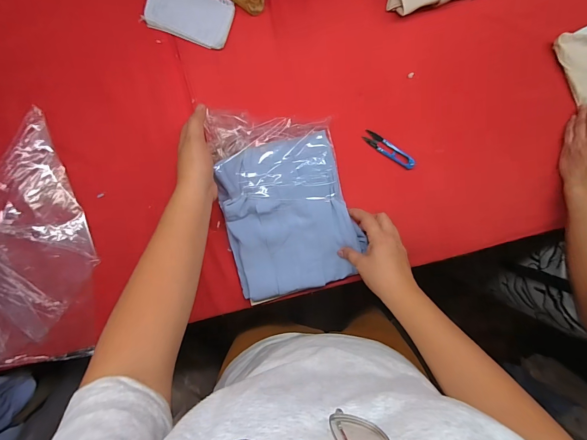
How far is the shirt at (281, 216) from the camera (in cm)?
52.2
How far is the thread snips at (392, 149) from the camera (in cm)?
55.8
